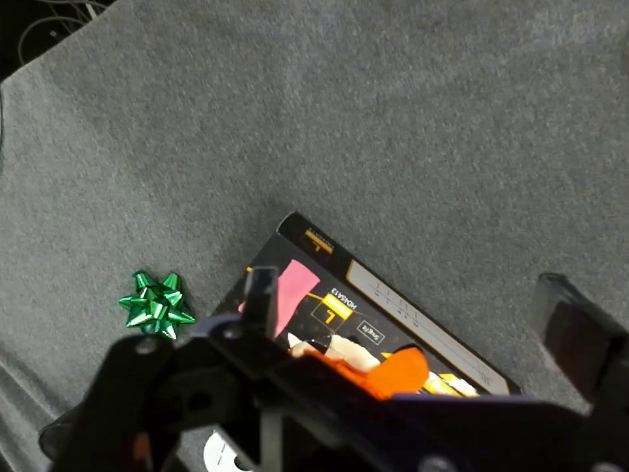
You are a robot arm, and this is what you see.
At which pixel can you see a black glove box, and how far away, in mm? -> [367, 331], 351 millimeters
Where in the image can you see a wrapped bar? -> No wrapped bar in view, so I can't say.
